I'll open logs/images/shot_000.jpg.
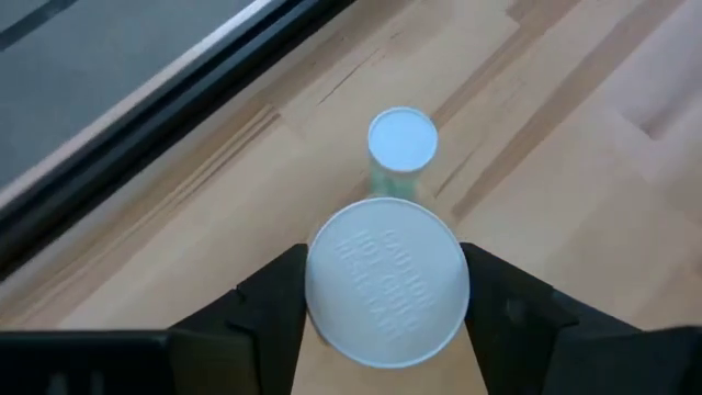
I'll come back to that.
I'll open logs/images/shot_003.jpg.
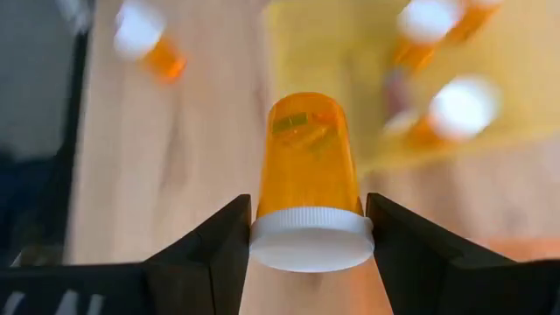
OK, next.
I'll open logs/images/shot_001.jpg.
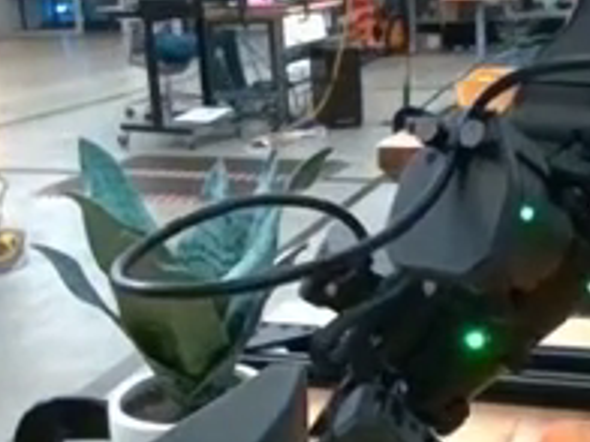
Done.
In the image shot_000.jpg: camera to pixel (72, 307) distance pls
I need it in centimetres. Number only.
18.3
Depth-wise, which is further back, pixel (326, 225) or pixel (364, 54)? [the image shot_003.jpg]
pixel (364, 54)
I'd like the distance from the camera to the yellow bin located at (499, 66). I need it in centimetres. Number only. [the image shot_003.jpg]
28.0
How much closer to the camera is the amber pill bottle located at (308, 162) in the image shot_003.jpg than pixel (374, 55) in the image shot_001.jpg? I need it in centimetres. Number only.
546.6
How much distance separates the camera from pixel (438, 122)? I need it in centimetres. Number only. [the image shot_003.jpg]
22.9
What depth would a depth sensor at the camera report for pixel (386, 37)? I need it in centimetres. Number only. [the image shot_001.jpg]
553.5
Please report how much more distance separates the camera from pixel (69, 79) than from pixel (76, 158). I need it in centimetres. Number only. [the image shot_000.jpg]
90.0
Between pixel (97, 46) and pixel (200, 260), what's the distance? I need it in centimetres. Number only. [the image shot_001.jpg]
566.6
